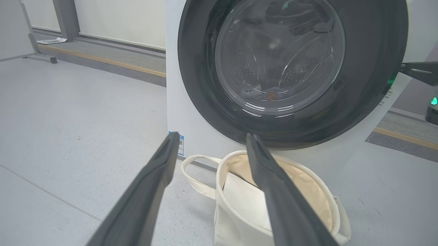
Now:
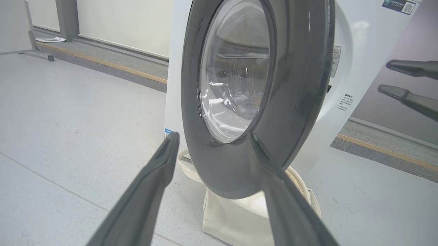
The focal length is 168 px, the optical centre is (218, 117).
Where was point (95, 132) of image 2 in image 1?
[98, 137]
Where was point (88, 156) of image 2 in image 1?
[91, 165]
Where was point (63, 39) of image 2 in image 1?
[65, 39]
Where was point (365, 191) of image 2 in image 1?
[394, 189]
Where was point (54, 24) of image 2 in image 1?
[54, 25]
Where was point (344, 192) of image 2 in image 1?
[370, 191]
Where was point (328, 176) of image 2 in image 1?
[352, 173]
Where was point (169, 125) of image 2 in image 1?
[172, 125]
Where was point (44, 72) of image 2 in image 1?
[47, 75]
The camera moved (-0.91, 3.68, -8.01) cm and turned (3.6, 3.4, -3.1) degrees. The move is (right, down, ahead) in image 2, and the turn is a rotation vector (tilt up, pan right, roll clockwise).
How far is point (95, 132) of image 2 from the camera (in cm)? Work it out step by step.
Same point in image 1: (98, 137)
Lens distortion: small
Corrected for the turn = (98, 137) rotated by (-3.6, -3.4, 3.1) degrees = (80, 142)
Disparity in x = 80 - 95 = -15 px
Pixels from centre = 80 - 218 = -138 px
Depth = (focal length · move right - pixels from centre · move ahead) / disparity = (168 · (-0.91) - (-138) · (-8.01)) / (-15) = (-152.88 - 1105.38) / (-15) = -1258.26 / (-15) = 83.9 cm
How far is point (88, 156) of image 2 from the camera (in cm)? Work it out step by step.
Same point in image 1: (91, 165)
Lens distortion: small
Corrected for the turn = (91, 165) rotated by (-3.6, -3.4, 3.1) degrees = (69, 172)
Disparity in x = 69 - 88 = -19 px
Pixels from centre = 69 - 218 = -149 px
Depth = (focal length · move right - pixels from centre · move ahead) / disparity = (168 · (-0.91) - (-149) · (-8.01)) / (-19) = (-152.88 - 1193.49) / (-19) = -1346.37 / (-19) = 70.9 cm
